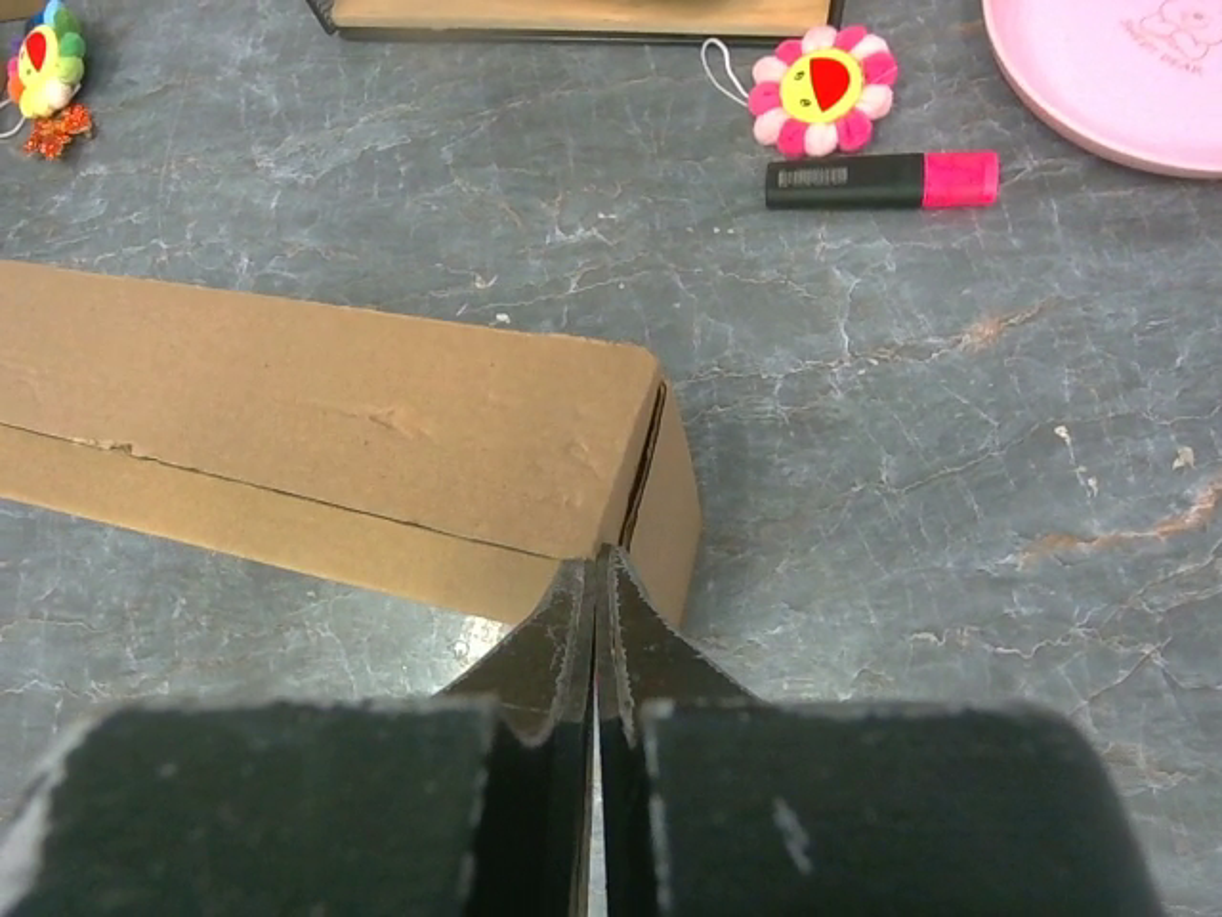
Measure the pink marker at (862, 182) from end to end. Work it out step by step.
Physical span: about 10.5 cm
Opposite edges: (765, 186), (998, 177)
Span in pixels = sqrt((998 - 765)^2 + (186 - 177)^2) = 233 px
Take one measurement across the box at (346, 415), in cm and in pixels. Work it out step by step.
Physical span: about 6.7 cm
Opposite edges: (325, 576), (361, 311)
Span in pixels = sqrt((361 - 325)^2 + (576 - 311)^2) = 267 px
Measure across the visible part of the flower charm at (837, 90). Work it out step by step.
Physical span: about 6.8 cm
Opposite edges: (748, 95), (889, 88)
Span in pixels = sqrt((889 - 748)^2 + (95 - 88)^2) = 141 px
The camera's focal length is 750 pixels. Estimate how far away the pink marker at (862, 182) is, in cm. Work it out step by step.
Depth = focal length * physical span / span in pixels = 750 * 10.5 / 233 = 33.8 cm
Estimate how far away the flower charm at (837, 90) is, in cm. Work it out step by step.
Depth = focal length * physical span / span in pixels = 750 * 6.8 / 141 = 36.2 cm
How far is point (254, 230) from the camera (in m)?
0.42
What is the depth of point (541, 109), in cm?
41.1
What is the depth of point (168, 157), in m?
0.45
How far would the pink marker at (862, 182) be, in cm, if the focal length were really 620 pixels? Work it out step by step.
Depth = focal length * physical span / span in pixels = 620 * 10.5 / 233 = 27.9 cm
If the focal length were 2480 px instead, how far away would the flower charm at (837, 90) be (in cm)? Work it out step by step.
Depth = focal length * physical span / span in pixels = 2480 * 6.8 / 141 = 119.6 cm
